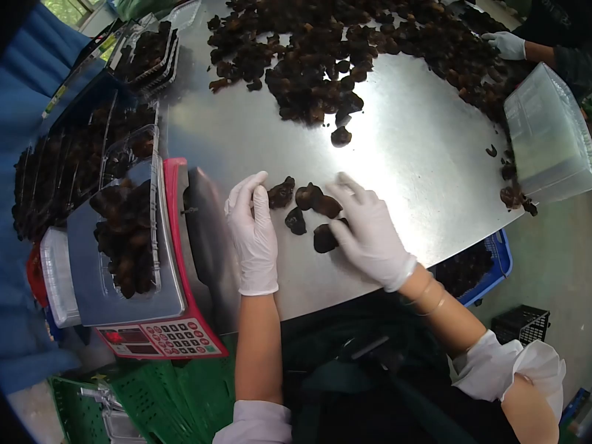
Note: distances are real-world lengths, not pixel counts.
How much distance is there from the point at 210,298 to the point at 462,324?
37.1cm

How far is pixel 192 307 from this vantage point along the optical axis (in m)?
0.26

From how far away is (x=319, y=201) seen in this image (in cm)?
31.4

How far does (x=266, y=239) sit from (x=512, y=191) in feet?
1.51

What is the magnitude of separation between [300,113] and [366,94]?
12.9 cm

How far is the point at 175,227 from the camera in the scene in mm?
276

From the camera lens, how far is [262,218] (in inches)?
10.94

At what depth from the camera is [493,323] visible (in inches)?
34.76

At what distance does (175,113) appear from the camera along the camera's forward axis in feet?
2.32

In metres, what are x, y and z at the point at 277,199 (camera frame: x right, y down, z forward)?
(-0.027, -0.032, 0.323)

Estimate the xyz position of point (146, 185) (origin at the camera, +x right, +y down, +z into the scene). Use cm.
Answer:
(-18.4, -4.5, 23.4)

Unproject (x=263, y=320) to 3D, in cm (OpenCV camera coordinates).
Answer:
(-4.4, 13.0, 27.9)

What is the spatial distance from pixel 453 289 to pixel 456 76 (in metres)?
0.88

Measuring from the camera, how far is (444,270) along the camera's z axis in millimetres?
835

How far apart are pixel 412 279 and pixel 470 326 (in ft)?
0.43

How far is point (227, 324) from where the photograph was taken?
345 mm

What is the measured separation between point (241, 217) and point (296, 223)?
0.08 m

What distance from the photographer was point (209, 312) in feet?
1.02
